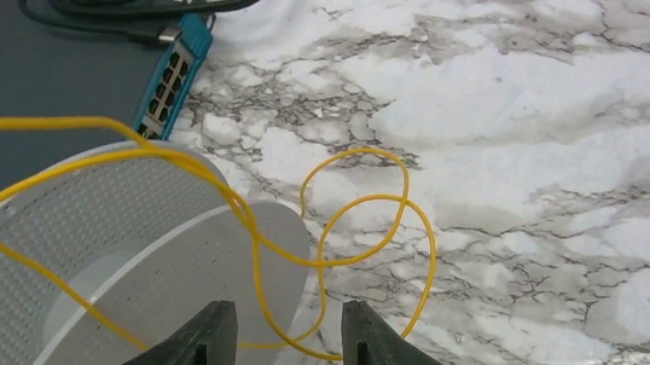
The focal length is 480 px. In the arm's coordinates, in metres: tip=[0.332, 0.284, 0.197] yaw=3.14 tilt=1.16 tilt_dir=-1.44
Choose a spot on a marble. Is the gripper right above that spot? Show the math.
Marble: pixel (526, 82)
Spot straight below the gripper: (380, 350)
Offset right in the picture ≈ 0.112 m
Offset up in the picture ≈ 0.175 m
Picture right, in the arm's axes = (cos(yaw), sin(yaw)) = (cos(3.14), sin(3.14)) = (-1.000, 0.002)
Picture up, in the arm's axes = (-sin(yaw), cos(yaw)) = (-0.002, -1.000)
Move = offset right · picture right + offset up · picture up = 0.112 · (-1.000, 0.002) + 0.175 · (-0.002, -1.000) = (-0.112, -0.175) m
New position = tip + move = (0.332, 0.284) + (-0.112, -0.175) = (0.220, 0.109) m
Distance to move = √((-0.112)² + (-0.175)²) = 0.208 m
Lined up (within 0.02 m)? 0.208 ≥ 0.02, so no
